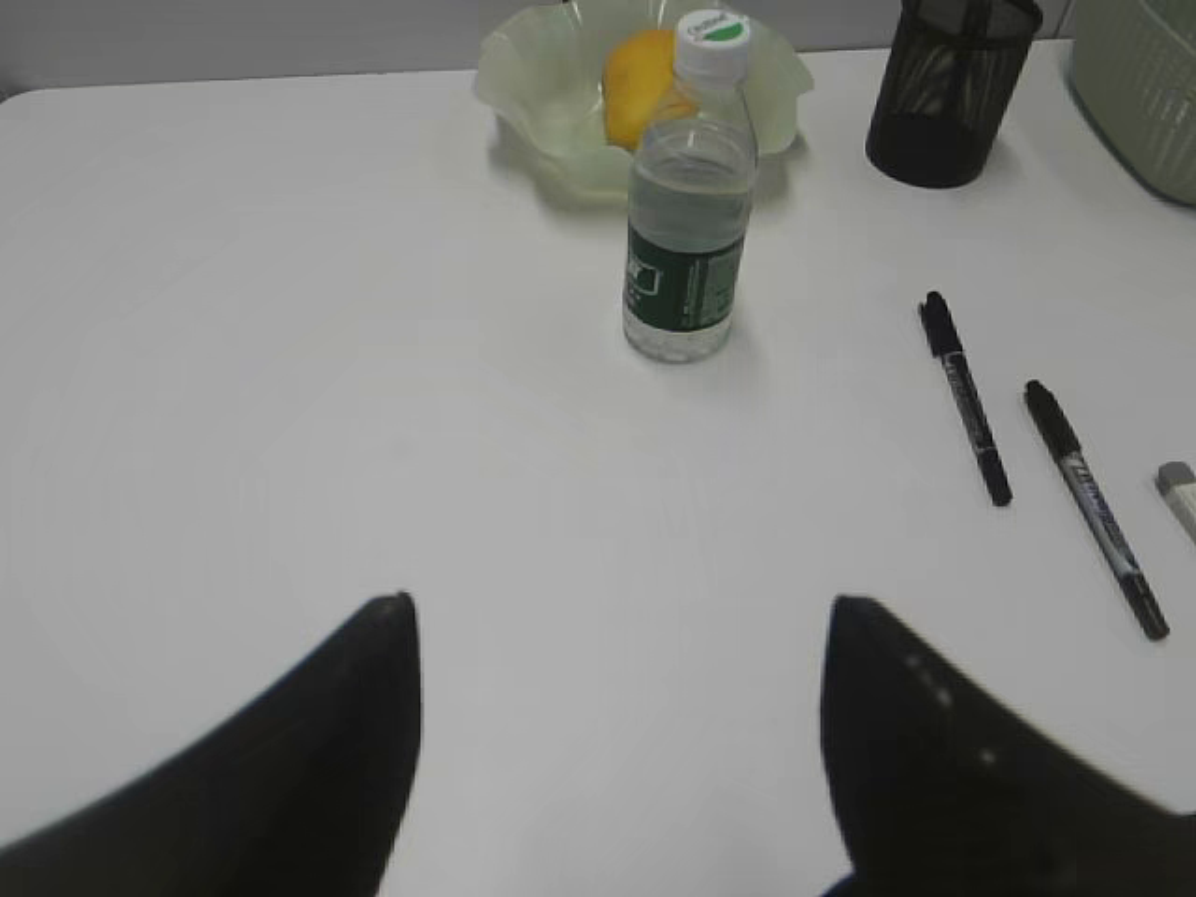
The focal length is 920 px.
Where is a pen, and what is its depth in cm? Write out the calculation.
Position in the image: (1060, 440)
Edges: (1031, 381), (1160, 639)
Apparent span = sqrt((1160 - 1031)^2 + (639 - 381)^2) = 288 px
True span ≈ 14.1 cm
Depth = focal length * true span / apparent span = 920 * 14.1 / 288 = 45.0 cm
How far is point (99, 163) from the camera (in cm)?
59.5
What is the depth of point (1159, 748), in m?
0.362
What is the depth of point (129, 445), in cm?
44.5
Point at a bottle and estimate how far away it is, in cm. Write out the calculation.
Position in the image: (696, 157)
Edges: (633, 175), (751, 194)
Apparent span = sqrt((751 - 633)^2 + (194 - 175)^2) = 120 px
True span ≈ 5.4 cm
Depth = focal length * true span / apparent span = 920 * 5.4 / 120 = 41.4 cm
